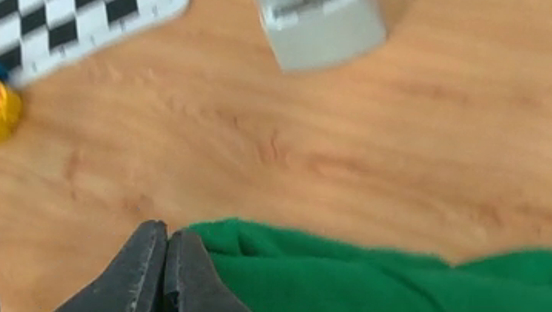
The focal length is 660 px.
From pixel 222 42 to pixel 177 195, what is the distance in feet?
0.493

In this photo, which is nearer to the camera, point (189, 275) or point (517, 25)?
point (189, 275)

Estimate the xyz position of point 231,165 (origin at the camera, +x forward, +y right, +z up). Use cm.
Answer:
(56.8, -4.0, -0.8)

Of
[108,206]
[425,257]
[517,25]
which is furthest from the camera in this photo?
[108,206]

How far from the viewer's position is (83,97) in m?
0.649

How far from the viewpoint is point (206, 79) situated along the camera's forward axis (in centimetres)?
60.5

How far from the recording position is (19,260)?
0.612 metres

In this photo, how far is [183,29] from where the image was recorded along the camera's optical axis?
2.078ft

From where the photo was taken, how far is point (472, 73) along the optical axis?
1.721 feet

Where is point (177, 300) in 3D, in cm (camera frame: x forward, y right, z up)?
(9.6, -1.5, -2.1)

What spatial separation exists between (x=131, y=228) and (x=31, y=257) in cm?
11.2

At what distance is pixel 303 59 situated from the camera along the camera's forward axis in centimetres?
55.9

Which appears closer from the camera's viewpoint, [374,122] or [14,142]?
[374,122]

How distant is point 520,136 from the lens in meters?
0.498

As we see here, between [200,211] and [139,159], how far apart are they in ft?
0.282

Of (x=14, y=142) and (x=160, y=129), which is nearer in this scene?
(x=160, y=129)

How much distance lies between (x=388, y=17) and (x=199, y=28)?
0.178 meters

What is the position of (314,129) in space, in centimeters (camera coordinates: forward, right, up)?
(55.3, 3.0, 2.1)

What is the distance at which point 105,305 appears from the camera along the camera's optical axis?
9.3 centimetres

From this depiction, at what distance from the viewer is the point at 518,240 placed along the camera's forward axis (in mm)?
474

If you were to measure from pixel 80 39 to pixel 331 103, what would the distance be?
288 millimetres

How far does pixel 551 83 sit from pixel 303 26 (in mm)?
184

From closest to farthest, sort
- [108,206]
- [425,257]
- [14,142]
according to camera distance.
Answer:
1. [425,257]
2. [108,206]
3. [14,142]
